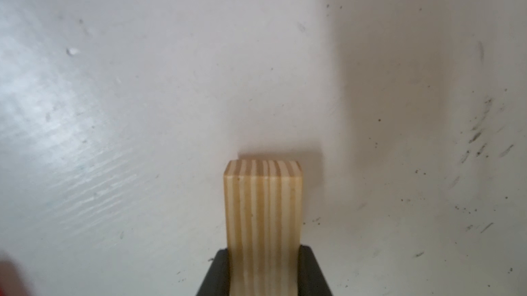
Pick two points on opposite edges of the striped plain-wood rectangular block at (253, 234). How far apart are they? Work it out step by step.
Physical span ≈ 2.9 cm
Endpoints: (227, 234), (299, 235)
Apparent span = √((299 − 227)² + (235 − 234)²) = 72 px
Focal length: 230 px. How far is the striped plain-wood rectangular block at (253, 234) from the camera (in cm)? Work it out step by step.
Depth = focal length × physical span ÷ apparent span = 230 × 2.9 ÷ 72 = 9.3 cm
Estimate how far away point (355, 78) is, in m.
0.117
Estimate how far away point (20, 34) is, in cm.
7.4
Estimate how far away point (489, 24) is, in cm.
13.0
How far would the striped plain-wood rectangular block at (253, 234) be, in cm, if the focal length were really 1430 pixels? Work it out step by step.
Depth = focal length × physical span ÷ apparent span = 1430 × 2.9 ÷ 72 = 57.6 cm
